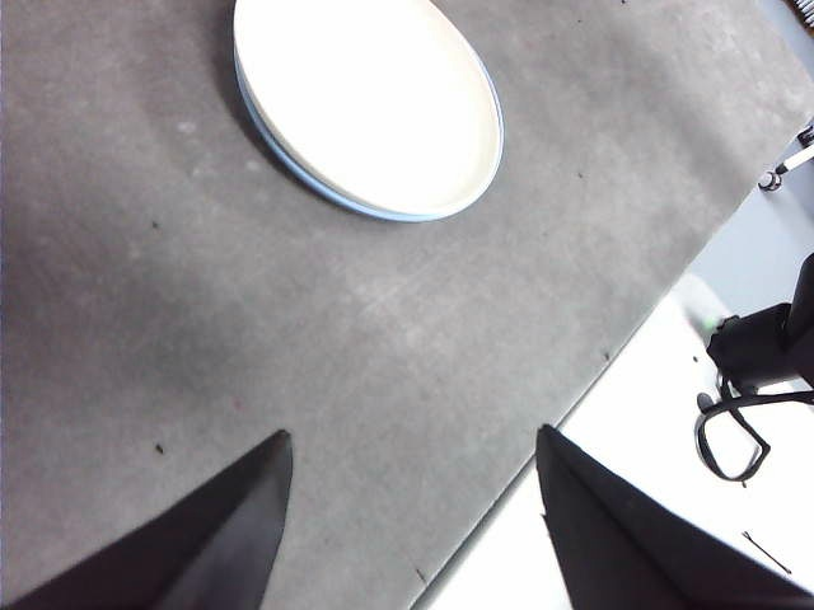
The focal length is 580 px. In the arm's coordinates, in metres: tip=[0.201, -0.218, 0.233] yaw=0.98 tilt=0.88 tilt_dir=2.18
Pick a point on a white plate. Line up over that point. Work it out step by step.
White plate: at (372, 95)
Where the gripper would land: (253, 526)
Offset right in the image: about 0.048 m
Offset up in the image: about 0.297 m
Image right, in the arm's axes = (cos(yaw), sin(yaw)) = (cos(0.98), sin(0.98)) = (0.557, 0.830)
Image up, in the arm's axes = (-sin(yaw), cos(yaw)) = (-0.830, 0.557)
Move = offset right * image right + offset up * image up = 0.048 * (0.557, 0.830) + 0.297 * (-0.830, 0.557) = (-0.220, 0.205) m
Goal = tip + move = (0.201, -0.218) + (-0.220, 0.205) = (-0.019, -0.013) m
Distance to move = sqrt((-0.220)^2 + 0.205^2) = 0.301 m
Lined up before moving (within 0.02 m)? 0.301 >= 0.02, so no
